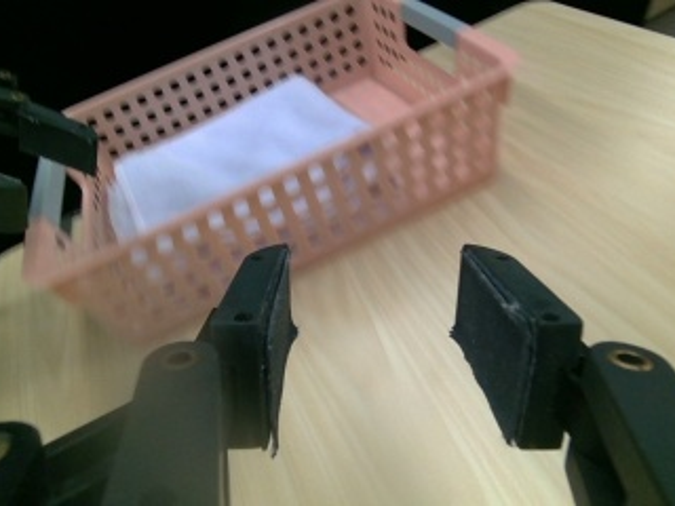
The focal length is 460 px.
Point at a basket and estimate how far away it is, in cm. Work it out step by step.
Position in the image: (146, 281)
Endpoints: (23, 265), (494, 43)
Size in pixels = √((494 − 23)² + (265 − 43)²) = 521 px
Physical size ≈ 29.4 cm
Distance = focal length × physical size ÷ size in pixels = 460 × 29.4 ÷ 521 = 26.0 cm
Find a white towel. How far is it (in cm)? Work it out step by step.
Position in the image: (290, 121)
Endpoints: (110, 204), (332, 102)
Size in pixels = √((332 − 110)² + (204 − 102)²) = 244 px
Physical size ≈ 19.6 cm
Distance = focal length × physical size ÷ size in pixels = 460 × 19.6 ÷ 244 = 37.0 cm
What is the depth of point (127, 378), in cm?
28.0
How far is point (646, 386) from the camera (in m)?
0.062
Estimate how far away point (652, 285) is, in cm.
23.0
